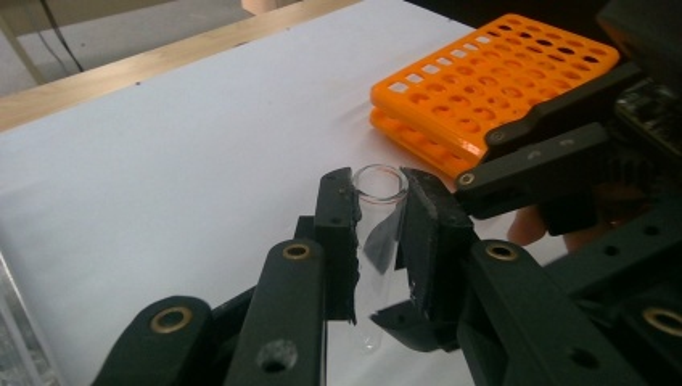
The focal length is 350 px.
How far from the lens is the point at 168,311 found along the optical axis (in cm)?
6.1

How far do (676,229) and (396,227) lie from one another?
2.91 inches

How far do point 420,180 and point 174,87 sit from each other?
34.0 centimetres

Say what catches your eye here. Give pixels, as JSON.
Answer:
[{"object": "clear glass test tube", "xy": [378, 234]}]

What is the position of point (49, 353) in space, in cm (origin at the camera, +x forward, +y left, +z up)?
(18.8, 15.8, -8.7)

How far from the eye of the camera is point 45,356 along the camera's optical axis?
0.19 m

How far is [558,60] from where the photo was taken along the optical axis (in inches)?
13.03

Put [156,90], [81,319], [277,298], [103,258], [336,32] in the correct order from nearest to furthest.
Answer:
[277,298], [81,319], [103,258], [156,90], [336,32]

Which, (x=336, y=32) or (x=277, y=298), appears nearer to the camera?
(x=277, y=298)

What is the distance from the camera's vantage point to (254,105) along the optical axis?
0.34m

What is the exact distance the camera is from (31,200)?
0.26 m

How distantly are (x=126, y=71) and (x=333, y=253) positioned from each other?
0.45m

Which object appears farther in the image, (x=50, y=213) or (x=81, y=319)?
(x=50, y=213)

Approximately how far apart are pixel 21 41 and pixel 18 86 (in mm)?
452

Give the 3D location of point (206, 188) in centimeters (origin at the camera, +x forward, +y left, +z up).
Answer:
(27.0, 10.4, 0.3)

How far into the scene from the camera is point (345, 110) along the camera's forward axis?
0.34 meters

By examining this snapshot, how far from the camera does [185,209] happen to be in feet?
0.84

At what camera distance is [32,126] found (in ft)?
1.02
